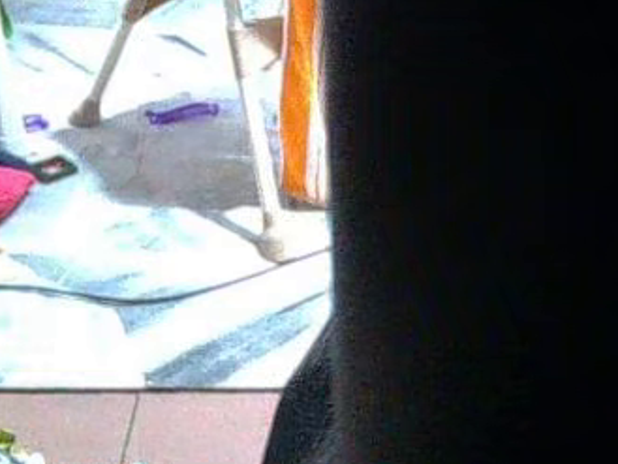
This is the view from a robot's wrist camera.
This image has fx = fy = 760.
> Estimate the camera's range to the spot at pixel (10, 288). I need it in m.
1.29 m, roughly.
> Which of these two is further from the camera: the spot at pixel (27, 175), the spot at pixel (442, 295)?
the spot at pixel (27, 175)
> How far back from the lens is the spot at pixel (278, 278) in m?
Looks like 1.32 m.
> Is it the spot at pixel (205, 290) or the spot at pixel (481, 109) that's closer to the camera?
The spot at pixel (481, 109) sits closer.
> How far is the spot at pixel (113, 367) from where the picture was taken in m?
That's 1.16 m.
